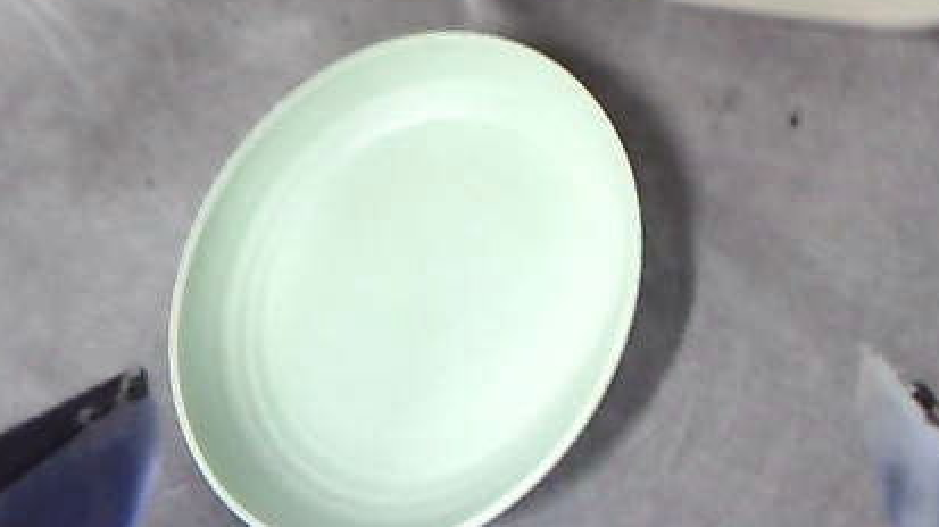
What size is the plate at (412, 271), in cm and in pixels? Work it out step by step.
Actual span ≈ 19.5 cm
Opposite edges: (213, 487), (597, 103)
Apparent span = √((597 - 213)² + (487 - 103)²) = 543 px
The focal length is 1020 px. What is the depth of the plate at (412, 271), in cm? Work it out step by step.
Depth = focal length · actual span / apparent span = 1020 · 19.5 / 543 = 36.6 cm
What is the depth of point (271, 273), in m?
0.419
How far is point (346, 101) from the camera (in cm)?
42.1
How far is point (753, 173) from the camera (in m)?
0.355
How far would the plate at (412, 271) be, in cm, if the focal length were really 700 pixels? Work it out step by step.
Depth = focal length · actual span / apparent span = 700 · 19.5 / 543 = 25.1 cm
